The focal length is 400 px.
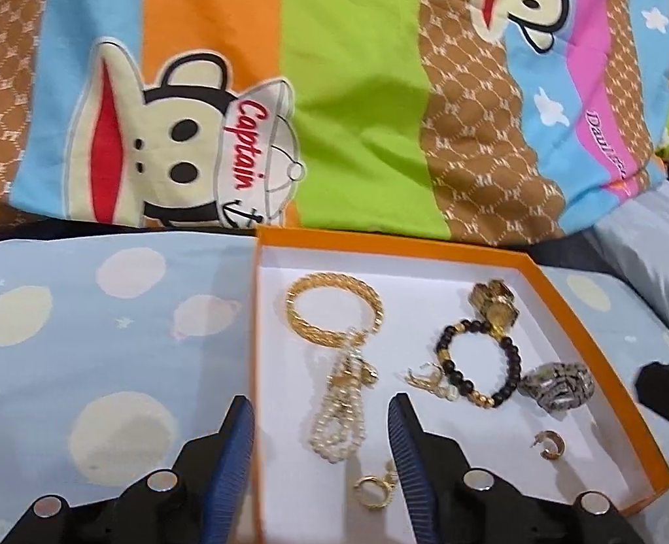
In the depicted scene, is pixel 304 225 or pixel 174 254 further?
pixel 304 225

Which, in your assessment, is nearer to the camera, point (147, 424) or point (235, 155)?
point (147, 424)

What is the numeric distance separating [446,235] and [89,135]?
0.343m

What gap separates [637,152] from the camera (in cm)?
50.6

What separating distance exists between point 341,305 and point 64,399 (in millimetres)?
163

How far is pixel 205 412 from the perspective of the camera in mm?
167

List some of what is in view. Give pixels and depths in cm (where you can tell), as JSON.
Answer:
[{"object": "orange tray", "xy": [600, 371], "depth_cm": 20.3}, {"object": "light blue spotted cushion", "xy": [44, 371], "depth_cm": 16.1}, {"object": "black bead bracelet", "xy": [480, 362]}, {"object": "striped cartoon blanket", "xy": [319, 38], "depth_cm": 33.5}, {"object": "gold watch", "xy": [496, 300], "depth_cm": 25.6}, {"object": "gold hoop earring", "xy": [372, 491]}]

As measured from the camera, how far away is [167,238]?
0.267 meters

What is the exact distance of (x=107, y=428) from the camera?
0.484ft

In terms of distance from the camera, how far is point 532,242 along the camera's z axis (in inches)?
15.59

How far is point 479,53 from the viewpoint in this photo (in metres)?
0.406

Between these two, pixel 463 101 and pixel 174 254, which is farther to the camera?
pixel 463 101

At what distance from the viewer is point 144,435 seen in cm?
15.0

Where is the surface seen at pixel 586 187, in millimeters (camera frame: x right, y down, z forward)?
(296, -103, 398)

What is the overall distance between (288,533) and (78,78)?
368 millimetres

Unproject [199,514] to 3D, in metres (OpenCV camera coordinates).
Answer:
(-0.027, 0.048, 0.066)

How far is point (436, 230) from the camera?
1.258ft

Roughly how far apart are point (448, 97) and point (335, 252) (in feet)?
0.766
